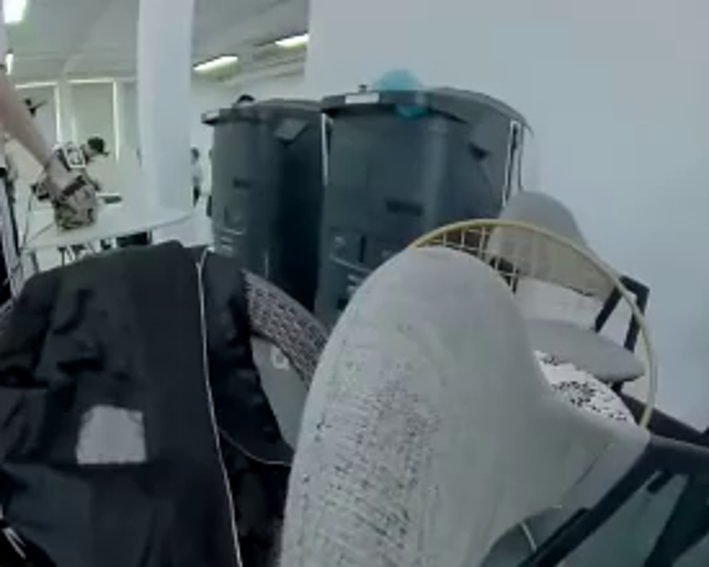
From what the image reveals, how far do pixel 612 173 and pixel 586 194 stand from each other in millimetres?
128

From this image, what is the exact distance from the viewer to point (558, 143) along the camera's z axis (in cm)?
150.8

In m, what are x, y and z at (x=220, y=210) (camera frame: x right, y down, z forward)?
(-0.664, -0.384, 1.964)

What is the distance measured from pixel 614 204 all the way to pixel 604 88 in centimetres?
45.1

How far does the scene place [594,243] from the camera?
1.449m

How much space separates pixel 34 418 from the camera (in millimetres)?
382

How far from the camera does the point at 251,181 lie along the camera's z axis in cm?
176.8

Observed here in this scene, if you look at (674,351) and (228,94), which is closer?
(674,351)

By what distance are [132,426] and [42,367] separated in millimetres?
156

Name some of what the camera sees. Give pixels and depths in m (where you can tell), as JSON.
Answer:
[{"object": "black garment", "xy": [122, 454], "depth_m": 0.426}, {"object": "backrest", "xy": [380, 483]}]

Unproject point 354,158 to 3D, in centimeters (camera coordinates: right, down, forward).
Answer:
(-0.1, -41.1, 130.7)

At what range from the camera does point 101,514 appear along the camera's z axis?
339 millimetres

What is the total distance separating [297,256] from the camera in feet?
5.961

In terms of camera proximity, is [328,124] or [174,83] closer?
[328,124]

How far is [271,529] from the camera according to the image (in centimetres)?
42.1

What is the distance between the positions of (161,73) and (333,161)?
134.4cm

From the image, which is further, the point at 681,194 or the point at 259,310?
the point at 681,194

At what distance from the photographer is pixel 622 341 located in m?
1.190
